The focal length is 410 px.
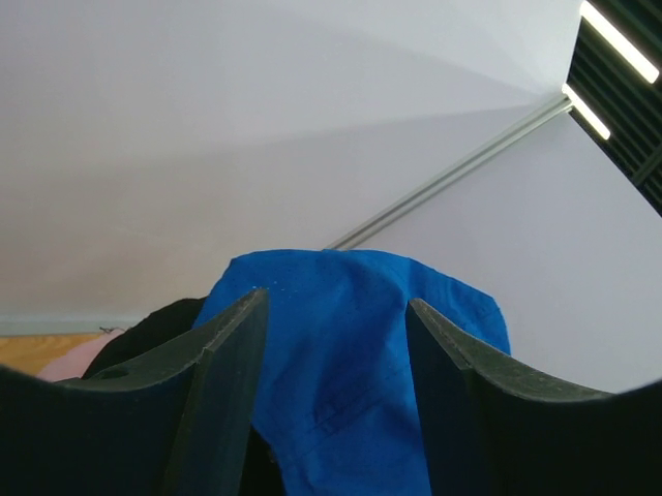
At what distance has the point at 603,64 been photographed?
272.3 cm

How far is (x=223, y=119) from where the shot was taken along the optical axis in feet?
1.50

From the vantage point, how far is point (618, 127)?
3.05 metres

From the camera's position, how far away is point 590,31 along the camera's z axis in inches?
103.05

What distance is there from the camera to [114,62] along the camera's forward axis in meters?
0.34

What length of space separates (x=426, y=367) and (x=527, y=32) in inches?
25.68

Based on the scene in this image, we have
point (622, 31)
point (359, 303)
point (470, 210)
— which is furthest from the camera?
point (622, 31)

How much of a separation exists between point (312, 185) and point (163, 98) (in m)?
0.31

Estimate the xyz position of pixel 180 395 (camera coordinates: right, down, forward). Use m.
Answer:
(-0.027, 0.025, 0.069)

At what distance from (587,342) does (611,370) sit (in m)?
0.06

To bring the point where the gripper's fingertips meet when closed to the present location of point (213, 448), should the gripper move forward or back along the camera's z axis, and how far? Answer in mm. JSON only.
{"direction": "back", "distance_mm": 61}

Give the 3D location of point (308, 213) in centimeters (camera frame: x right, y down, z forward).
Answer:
(-5.4, -7.2, 75.7)

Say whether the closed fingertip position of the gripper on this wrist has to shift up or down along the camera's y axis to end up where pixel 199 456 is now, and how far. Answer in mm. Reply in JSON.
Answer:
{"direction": "down", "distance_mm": 22}

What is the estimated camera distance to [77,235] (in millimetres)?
502

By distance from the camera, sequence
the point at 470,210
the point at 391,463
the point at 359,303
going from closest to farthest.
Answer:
1. the point at 391,463
2. the point at 359,303
3. the point at 470,210

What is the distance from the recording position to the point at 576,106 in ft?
10.98

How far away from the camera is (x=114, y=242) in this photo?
55.1 centimetres

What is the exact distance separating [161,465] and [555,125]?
38.00 inches

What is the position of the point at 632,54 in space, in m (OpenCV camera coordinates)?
(1.799, -1.204, 2.431)

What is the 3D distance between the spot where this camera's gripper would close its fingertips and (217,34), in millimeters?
323

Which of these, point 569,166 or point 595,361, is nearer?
point 595,361

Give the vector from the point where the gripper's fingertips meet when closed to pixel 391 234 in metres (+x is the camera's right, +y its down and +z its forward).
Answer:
(0.125, -0.059, 0.781)

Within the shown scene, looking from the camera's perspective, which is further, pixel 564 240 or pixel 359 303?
pixel 564 240

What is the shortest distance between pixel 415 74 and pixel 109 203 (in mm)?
432

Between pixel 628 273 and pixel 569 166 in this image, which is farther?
pixel 569 166

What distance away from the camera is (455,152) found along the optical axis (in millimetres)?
839

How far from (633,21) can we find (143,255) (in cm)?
288.4
